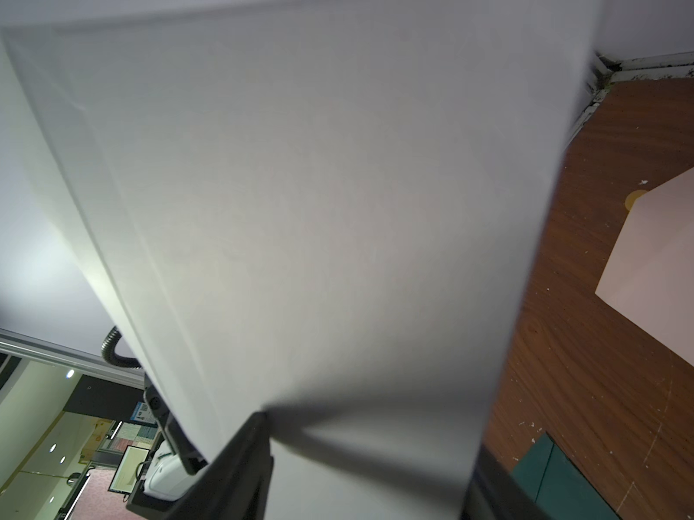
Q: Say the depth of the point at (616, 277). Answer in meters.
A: around 0.42 m
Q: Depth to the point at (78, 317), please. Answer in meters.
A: around 0.60 m
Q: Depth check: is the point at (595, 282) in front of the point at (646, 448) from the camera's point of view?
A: no
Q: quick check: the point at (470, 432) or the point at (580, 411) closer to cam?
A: the point at (470, 432)
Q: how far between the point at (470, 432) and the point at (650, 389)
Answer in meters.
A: around 0.41 m
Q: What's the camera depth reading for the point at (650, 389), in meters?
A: around 0.34 m
